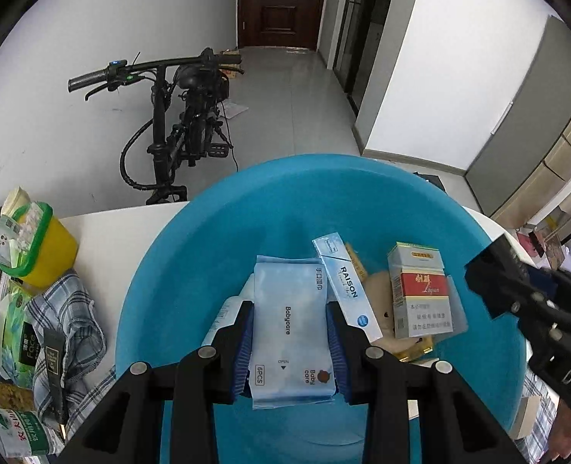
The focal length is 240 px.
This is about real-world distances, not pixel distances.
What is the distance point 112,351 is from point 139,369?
8.09 inches

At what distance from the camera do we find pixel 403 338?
16.8 centimetres

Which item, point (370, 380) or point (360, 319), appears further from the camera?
point (360, 319)

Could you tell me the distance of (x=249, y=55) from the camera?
2.580 metres

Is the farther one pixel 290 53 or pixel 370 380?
pixel 290 53

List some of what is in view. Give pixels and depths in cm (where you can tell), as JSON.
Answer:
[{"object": "black bicycle", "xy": [183, 129], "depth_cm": 80.1}, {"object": "big blue plastic basin", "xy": [175, 279], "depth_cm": 15.1}, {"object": "pale blue Babycare wipes pack", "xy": [290, 332], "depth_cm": 11.0}, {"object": "RAISON carton", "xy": [348, 290], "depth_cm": 16.1}, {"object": "checked cloth", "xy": [71, 321]}, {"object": "green lid", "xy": [27, 262]}]

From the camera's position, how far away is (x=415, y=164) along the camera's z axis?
4.943 ft

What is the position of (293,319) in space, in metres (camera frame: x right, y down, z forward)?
(0.004, 0.045, 0.115)

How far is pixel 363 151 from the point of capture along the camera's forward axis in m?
1.470

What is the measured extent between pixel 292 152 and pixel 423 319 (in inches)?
55.74

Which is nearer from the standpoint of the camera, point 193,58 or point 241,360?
point 241,360

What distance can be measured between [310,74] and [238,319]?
2.832 meters

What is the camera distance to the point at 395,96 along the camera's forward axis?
1084 mm

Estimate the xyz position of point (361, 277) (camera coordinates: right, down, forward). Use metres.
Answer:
(0.074, 0.044, 0.218)

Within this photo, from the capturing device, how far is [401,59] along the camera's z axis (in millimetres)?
872

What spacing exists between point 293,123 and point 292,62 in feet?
5.184

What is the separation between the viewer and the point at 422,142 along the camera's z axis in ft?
4.423

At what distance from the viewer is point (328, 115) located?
174.2 centimetres
